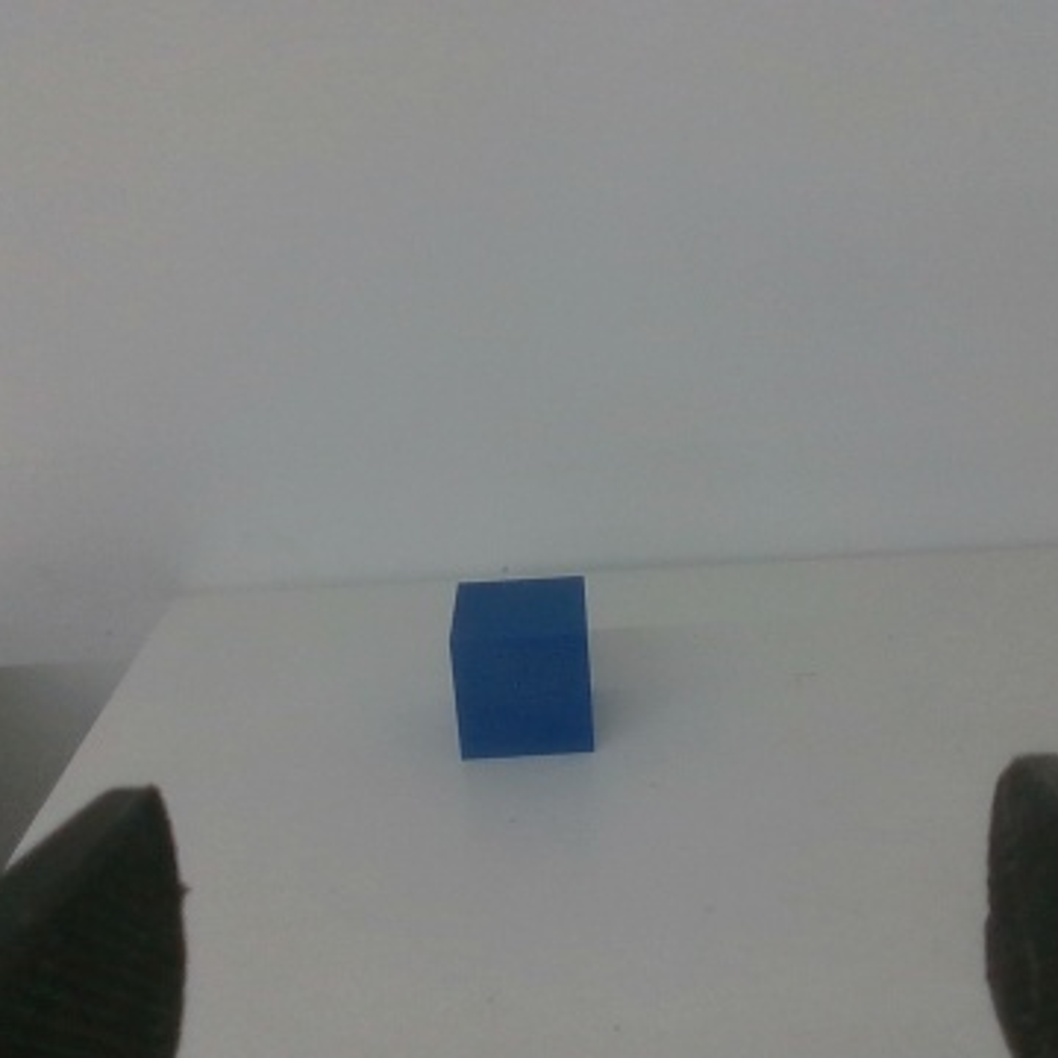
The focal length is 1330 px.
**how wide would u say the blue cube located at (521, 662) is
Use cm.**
~5.0 cm

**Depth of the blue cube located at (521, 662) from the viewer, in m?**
~0.493 m

